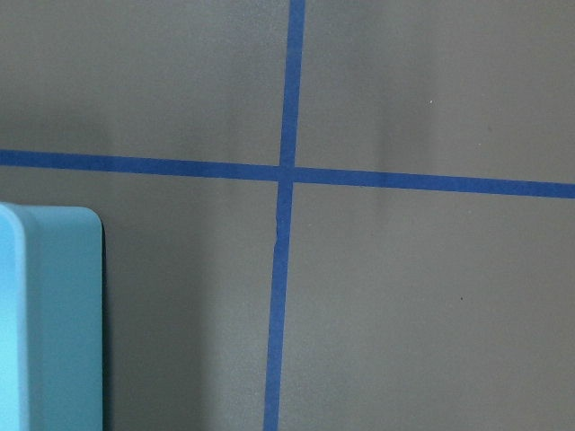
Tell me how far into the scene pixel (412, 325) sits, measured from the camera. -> 0.289 metres
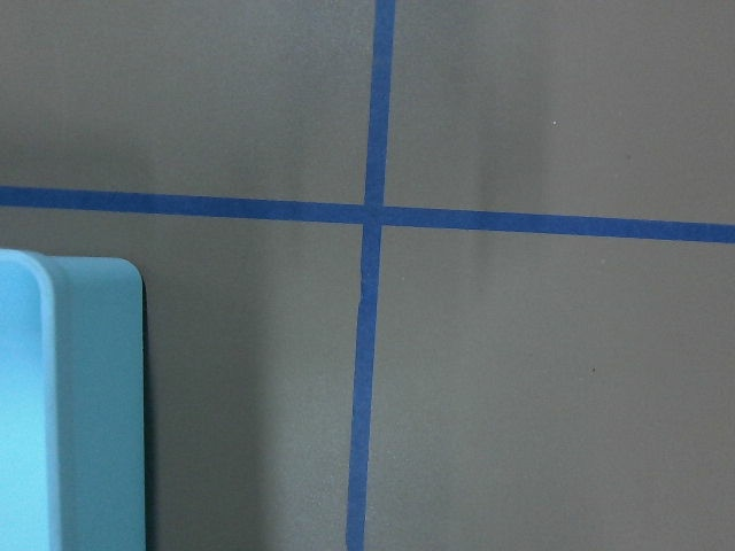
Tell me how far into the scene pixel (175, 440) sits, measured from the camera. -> 0.287 metres
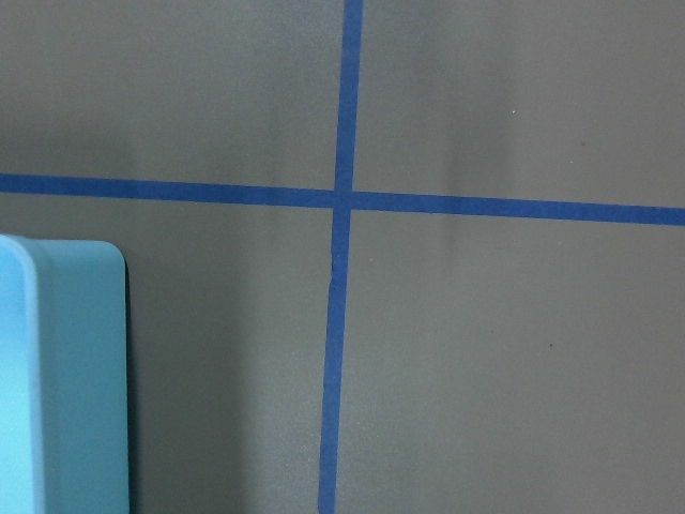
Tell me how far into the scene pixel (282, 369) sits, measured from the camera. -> 0.285 metres
